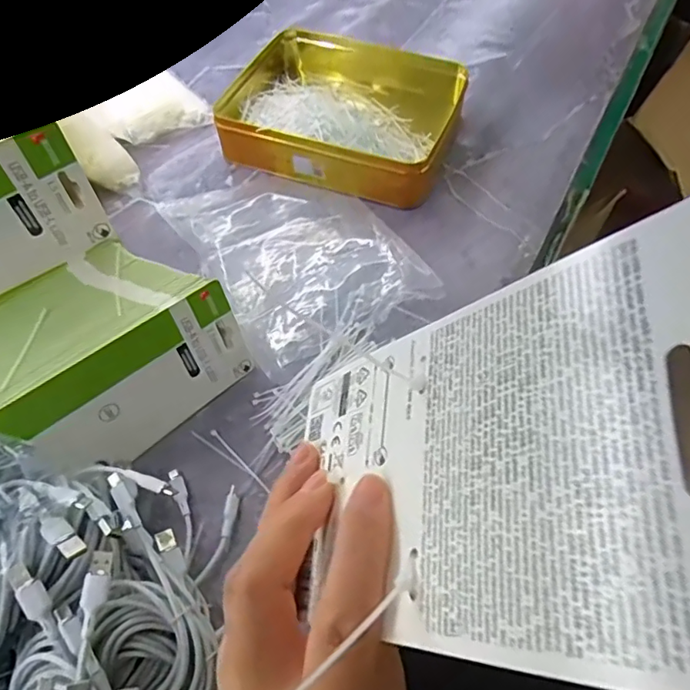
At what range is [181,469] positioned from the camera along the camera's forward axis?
0.428m

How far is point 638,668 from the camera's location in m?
0.103

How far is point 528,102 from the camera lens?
2.290 ft

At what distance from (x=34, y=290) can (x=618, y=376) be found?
41.3 cm

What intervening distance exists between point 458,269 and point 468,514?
0.404 meters

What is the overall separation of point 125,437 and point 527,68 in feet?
2.266

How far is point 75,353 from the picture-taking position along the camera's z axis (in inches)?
14.99

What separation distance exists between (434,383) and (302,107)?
0.534 m

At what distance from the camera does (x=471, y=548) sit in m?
0.144

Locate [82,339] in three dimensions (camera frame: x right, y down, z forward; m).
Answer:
(-0.187, -0.004, 0.386)

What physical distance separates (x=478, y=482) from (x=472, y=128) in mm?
630

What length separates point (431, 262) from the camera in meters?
0.529

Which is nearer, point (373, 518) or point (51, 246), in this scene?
point (373, 518)

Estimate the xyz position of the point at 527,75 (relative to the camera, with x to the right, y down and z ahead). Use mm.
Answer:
(245, -361, 728)

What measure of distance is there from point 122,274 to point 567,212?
0.456 meters

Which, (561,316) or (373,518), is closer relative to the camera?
(561,316)

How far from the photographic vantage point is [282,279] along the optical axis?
0.514 metres

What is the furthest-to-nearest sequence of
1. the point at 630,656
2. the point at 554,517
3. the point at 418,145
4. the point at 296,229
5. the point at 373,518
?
the point at 418,145 > the point at 296,229 > the point at 373,518 > the point at 554,517 > the point at 630,656

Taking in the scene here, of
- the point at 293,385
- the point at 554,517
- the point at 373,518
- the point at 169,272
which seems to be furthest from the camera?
the point at 293,385

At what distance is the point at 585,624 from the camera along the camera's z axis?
0.371ft

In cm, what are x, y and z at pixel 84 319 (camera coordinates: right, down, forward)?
(-19.0, -1.8, 39.4)

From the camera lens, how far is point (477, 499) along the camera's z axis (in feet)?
0.483

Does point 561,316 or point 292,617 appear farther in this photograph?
point 292,617
